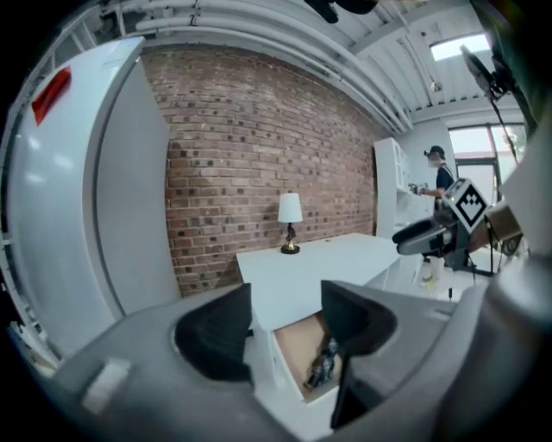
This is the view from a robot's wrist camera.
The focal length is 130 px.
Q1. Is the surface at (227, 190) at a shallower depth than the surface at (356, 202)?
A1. Yes

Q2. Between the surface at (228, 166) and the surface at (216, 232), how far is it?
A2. 0.410 m

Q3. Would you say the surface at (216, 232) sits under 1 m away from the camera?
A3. Yes

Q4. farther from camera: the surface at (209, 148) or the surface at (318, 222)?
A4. The surface at (318, 222)

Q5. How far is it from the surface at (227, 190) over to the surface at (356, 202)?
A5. 1.287 m

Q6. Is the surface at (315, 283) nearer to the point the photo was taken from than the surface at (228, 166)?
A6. Yes

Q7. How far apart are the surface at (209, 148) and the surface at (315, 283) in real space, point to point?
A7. 0.902 m

